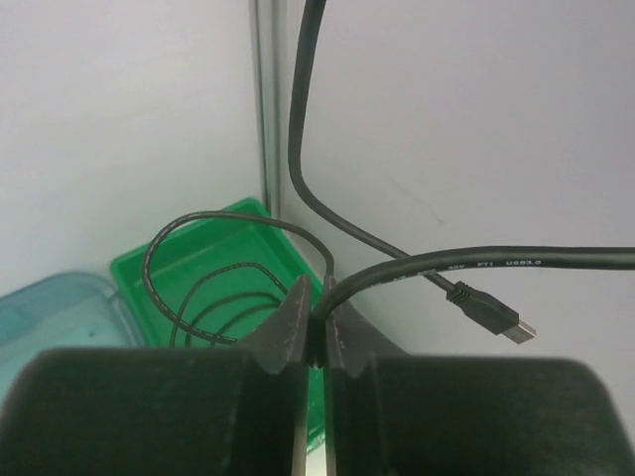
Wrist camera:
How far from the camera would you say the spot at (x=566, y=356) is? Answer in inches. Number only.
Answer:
12.3
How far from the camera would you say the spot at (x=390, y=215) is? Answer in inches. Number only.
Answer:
17.0
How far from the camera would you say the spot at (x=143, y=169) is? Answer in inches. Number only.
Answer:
19.4
